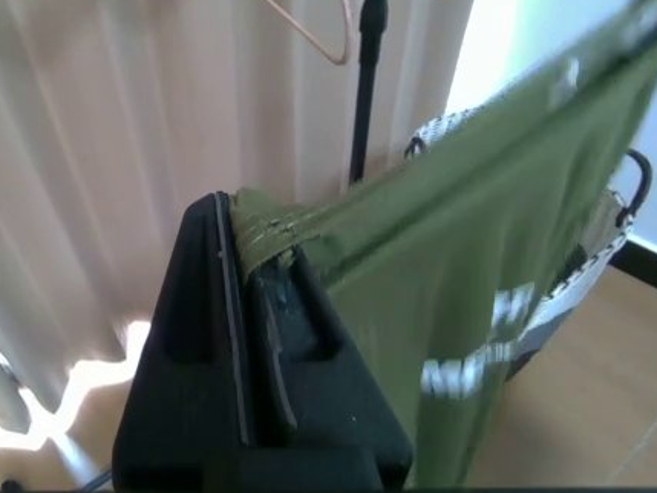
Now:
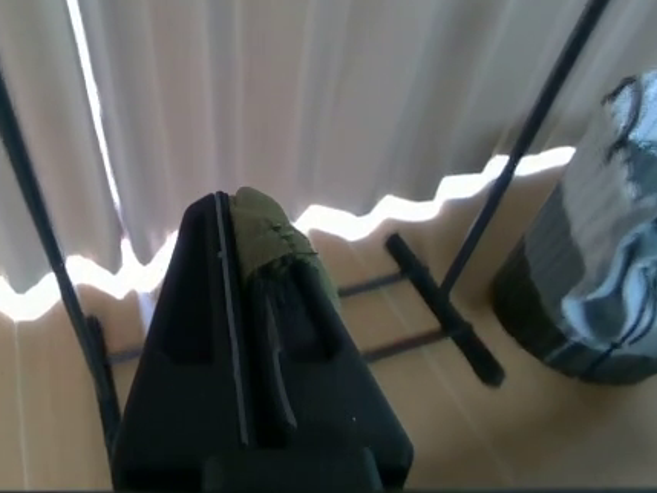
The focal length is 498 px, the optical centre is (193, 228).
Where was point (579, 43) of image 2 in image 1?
[364, 134]
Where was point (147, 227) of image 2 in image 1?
[45, 370]
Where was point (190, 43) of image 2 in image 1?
[30, 203]
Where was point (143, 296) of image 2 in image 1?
[61, 439]
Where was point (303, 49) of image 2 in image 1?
[142, 175]
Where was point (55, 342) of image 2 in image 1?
out of view
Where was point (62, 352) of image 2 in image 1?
out of view
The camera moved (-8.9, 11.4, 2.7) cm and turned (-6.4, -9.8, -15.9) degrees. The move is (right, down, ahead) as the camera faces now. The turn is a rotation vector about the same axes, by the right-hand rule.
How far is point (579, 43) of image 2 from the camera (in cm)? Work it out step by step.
In image 1: (364, 134)
Lens distortion: small
With the camera's turn undone = (364, 134) rotated by (6.4, 9.8, 15.9) degrees = (501, 134)
Disparity in y = 134 - 43 = 91 px
Pixels from centre = 134 - 228 = -94 px
Depth = (focal length * move down - pixels from centre * move ahead) / disparity = (498 * 11.4 - (-94) * 2.7) / 91 = (5677.2 - (-253.8)) / 91 = 5931 / 91 = 65.2 cm
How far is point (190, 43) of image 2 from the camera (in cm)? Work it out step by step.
In image 1: (30, 203)
Lens distortion: small
With the camera's turn undone = (30, 203) rotated by (6.4, 9.8, 15.9) degrees = (138, 118)
Disparity in y = 118 - 43 = 75 px
Pixels from centre = 118 - 228 = -110 px
Depth = (focal length * move down - pixels from centre * move ahead) / disparity = (498 * 11.4 - (-110) * 2.7) / 75 = (5677.2 - (-297)) / 75 = 5974.2 / 75 = 79.7 cm
